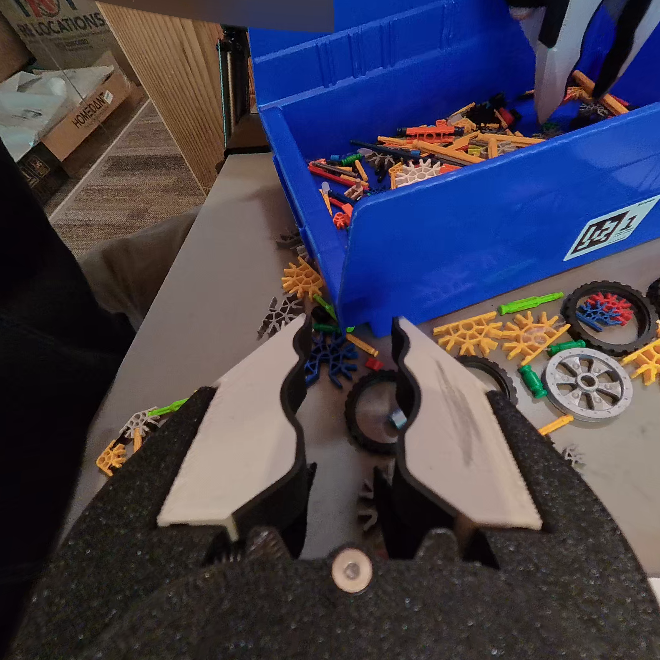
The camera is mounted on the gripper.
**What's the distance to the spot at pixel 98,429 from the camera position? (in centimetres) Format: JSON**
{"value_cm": 20.4}

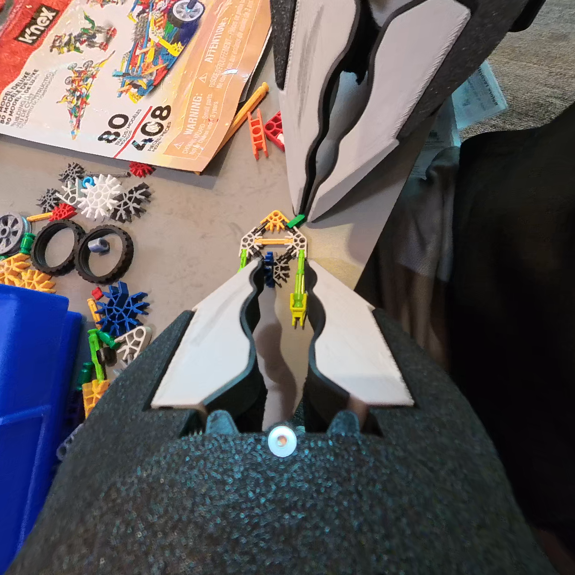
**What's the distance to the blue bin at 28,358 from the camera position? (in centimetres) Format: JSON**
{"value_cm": 12.7}

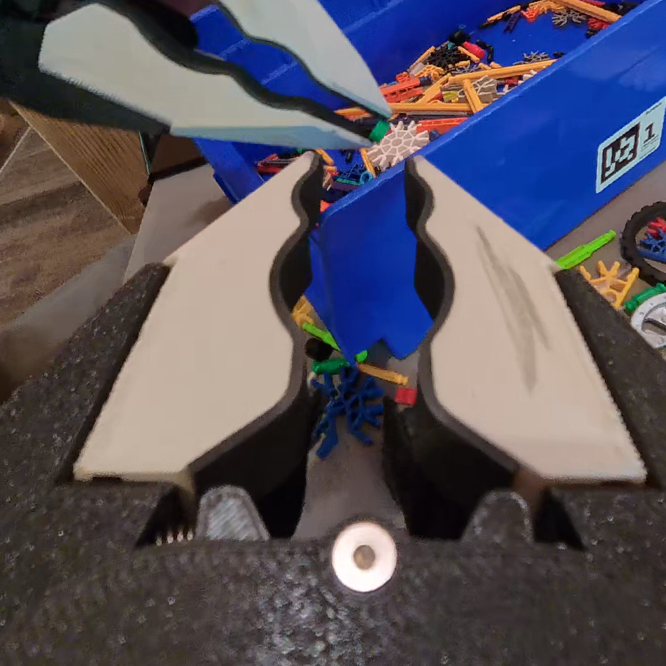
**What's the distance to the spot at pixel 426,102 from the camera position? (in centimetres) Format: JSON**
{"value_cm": 31.0}

